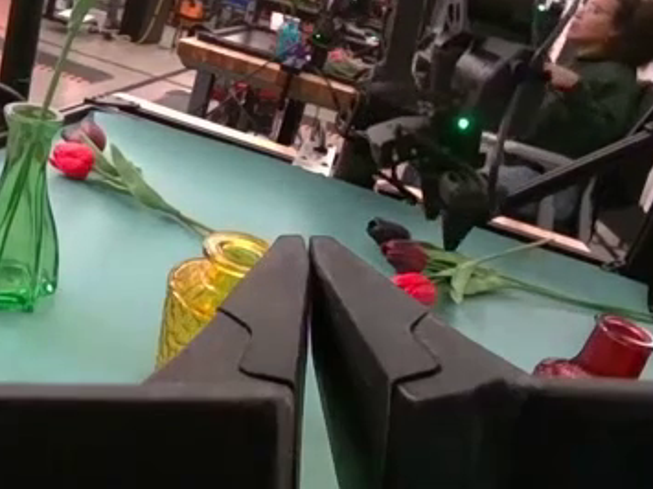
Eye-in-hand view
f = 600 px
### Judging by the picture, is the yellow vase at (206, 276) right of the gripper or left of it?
Left.

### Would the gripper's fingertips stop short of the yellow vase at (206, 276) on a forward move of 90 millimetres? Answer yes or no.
Yes.

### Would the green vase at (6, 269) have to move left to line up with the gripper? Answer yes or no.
No.

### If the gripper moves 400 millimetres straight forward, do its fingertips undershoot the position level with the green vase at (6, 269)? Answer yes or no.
No.

